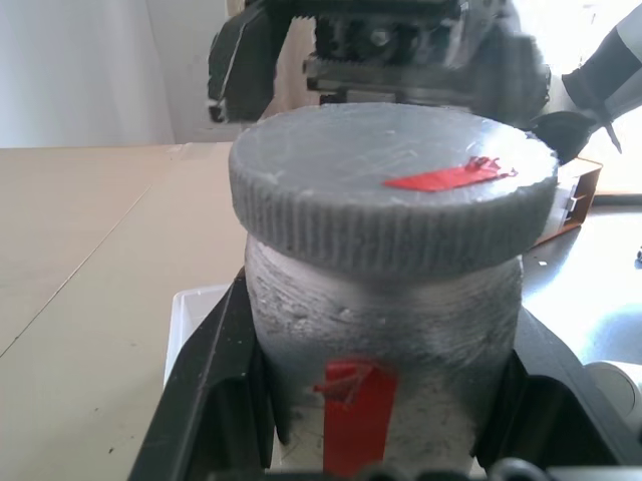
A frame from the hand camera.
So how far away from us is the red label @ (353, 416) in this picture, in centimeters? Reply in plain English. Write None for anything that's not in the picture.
It's 6.1cm away.
